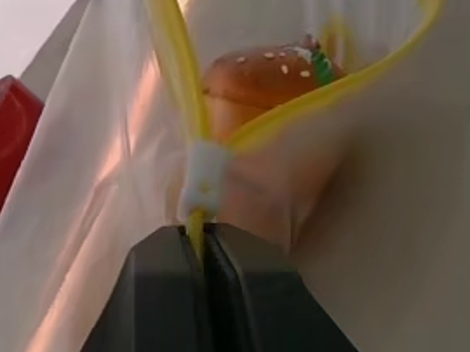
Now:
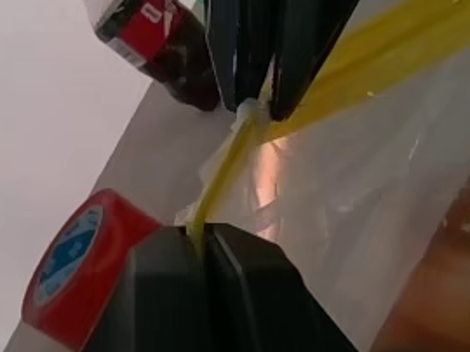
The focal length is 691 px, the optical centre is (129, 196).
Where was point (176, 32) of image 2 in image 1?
out of view
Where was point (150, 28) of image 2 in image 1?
out of view
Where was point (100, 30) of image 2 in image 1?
out of view
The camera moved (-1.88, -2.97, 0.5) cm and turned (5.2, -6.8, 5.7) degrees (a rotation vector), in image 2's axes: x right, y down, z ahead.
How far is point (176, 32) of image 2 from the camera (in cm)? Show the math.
Match in image 1: out of view, so can't triangulate
Depth by eye ≈ 57.5 cm
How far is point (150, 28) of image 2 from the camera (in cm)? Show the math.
Match in image 1: out of view, so can't triangulate
Depth by eye ≈ 57.1 cm
